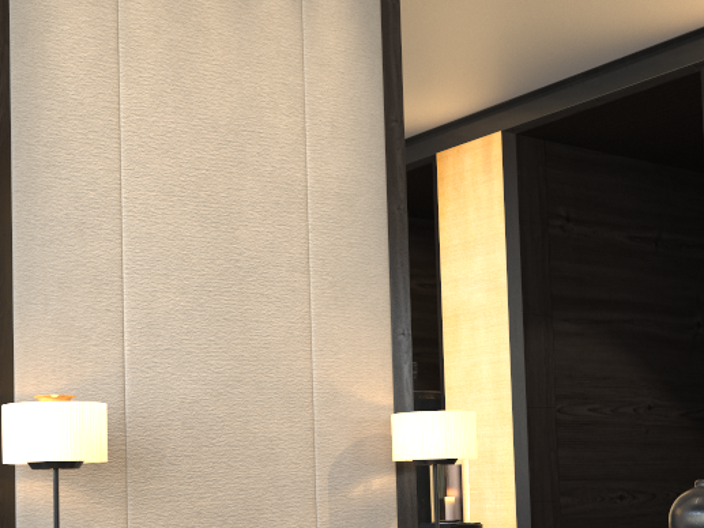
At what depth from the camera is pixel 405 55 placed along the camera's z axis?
987 cm

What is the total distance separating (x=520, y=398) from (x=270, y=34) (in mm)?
5990

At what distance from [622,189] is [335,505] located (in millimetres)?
7447

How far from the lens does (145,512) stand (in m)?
4.73

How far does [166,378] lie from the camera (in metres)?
4.90

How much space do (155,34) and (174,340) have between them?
1.29 meters

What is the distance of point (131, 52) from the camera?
5.06m

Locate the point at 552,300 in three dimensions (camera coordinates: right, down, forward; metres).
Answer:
(1.80, 0.34, 11.20)

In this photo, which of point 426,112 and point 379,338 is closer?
point 379,338

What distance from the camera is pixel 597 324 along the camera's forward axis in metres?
11.5

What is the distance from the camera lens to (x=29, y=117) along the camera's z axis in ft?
15.4

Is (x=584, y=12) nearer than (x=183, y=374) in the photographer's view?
No

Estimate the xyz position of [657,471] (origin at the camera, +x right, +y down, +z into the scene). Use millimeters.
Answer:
(2923, 2005, 11783)

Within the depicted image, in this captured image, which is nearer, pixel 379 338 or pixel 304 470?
pixel 304 470

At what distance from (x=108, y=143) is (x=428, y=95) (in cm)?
626

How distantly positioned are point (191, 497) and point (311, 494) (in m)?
0.63

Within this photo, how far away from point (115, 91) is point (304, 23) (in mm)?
1104

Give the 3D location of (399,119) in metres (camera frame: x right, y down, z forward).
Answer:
(0.22, -0.69, 5.96)

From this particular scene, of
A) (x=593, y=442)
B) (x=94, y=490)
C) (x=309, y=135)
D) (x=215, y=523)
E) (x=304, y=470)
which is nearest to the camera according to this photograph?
(x=94, y=490)

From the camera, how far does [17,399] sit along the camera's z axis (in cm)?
446

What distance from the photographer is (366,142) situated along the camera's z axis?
19.1 ft

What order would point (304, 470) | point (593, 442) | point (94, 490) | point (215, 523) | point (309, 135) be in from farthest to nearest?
point (593, 442) > point (309, 135) > point (304, 470) > point (215, 523) > point (94, 490)

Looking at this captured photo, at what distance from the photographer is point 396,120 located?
596 cm
